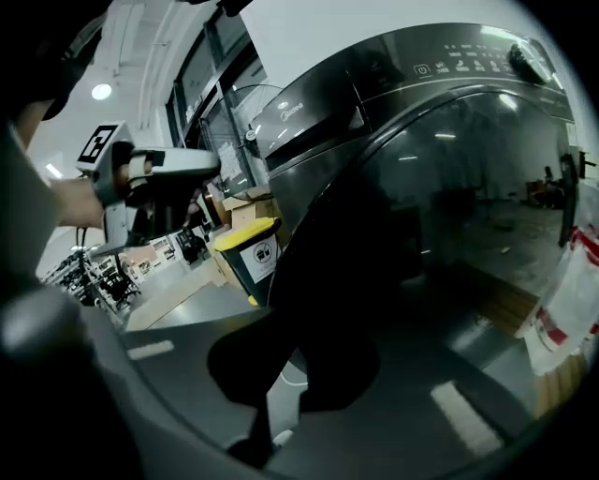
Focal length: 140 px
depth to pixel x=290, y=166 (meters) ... 0.230
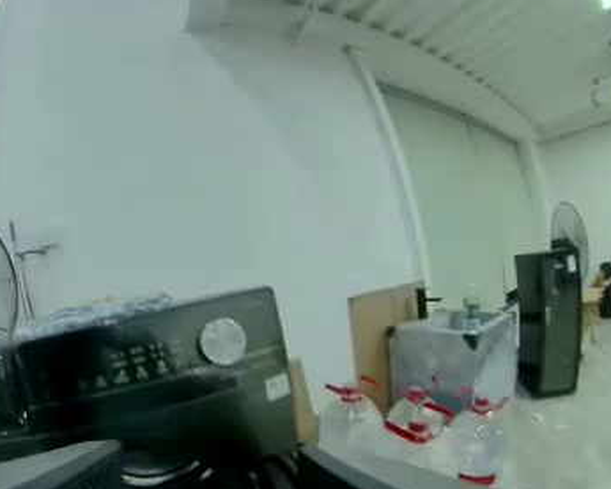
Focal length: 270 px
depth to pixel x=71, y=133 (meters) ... 0.897
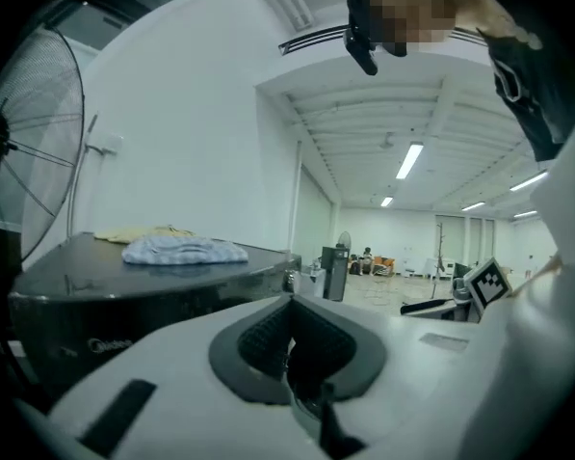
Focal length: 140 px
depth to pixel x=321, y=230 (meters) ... 4.241
